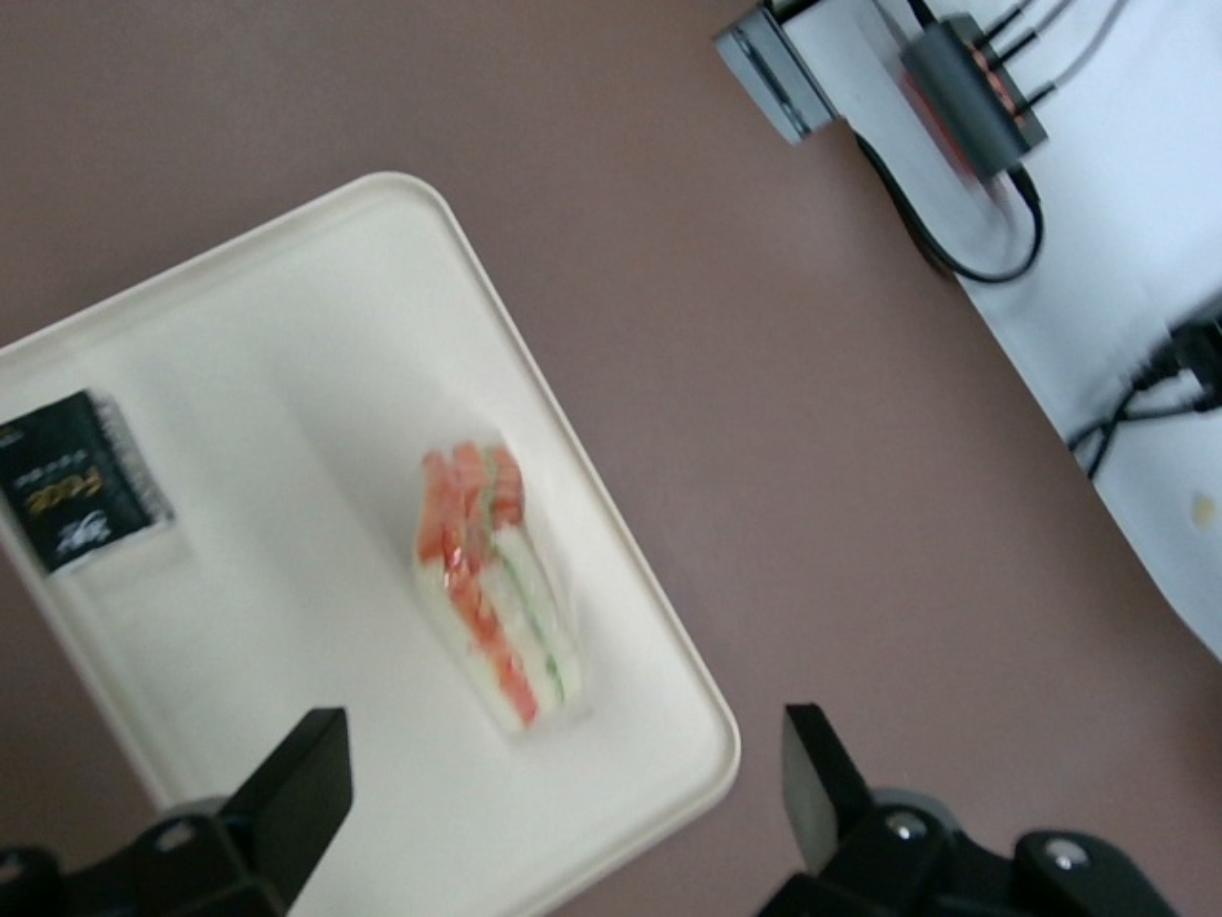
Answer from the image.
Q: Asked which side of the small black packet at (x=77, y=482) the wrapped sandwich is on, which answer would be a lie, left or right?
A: Left.
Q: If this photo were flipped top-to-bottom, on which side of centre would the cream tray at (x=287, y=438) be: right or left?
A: Left.
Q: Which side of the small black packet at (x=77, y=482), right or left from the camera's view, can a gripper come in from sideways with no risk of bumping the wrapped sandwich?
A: Left.
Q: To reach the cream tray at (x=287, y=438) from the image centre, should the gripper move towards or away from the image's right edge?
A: Away from.
